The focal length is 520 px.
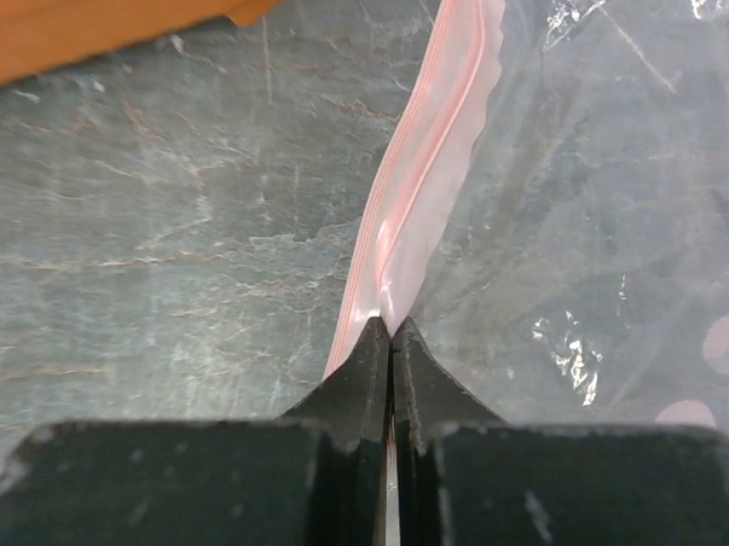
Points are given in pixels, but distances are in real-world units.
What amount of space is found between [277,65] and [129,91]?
0.071 m

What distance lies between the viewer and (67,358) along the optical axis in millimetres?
240

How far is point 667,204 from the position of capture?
0.235 m

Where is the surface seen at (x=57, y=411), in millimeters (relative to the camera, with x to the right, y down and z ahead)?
(-134, 61, 237)

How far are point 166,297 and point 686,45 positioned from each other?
27.6cm

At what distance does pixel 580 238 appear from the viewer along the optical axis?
235 millimetres

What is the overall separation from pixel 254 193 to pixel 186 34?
3.42 inches

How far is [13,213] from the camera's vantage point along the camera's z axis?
24.9cm

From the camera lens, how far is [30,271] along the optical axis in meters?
0.245

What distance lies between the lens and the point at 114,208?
0.811 ft

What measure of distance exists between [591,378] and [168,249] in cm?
20.0

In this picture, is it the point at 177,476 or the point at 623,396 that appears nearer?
the point at 177,476

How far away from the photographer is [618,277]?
0.232 metres

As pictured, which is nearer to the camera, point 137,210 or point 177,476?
point 177,476

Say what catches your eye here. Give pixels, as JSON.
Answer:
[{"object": "pale pink zipper", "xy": [432, 183]}]

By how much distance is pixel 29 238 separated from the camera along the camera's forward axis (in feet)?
0.811

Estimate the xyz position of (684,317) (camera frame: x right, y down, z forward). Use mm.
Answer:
(146, 20, 229)

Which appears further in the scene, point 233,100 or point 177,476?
point 233,100
